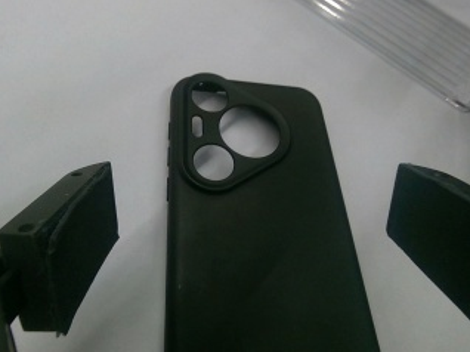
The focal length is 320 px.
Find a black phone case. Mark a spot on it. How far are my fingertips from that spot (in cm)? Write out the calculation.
Where the fingertips would meet: at (247, 180), depth ~ 11.2 cm
Black phone case: at (265, 289), depth ~ 11.7 cm
Forward = object depth - fingertip depth = 11.7 - 11.2 = 0.5 cm
Right of the fingertips ~ 0.7 cm
Down from the fingertips ~ 4.0 cm
Distance = sqrt(forward**2 + right**2 + down**2) = sqrt(0.5**2 + 0.7**2 + 4.0**2) = 4.1 cm
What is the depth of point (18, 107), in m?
0.144
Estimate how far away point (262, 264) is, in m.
0.121
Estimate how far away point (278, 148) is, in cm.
14.5
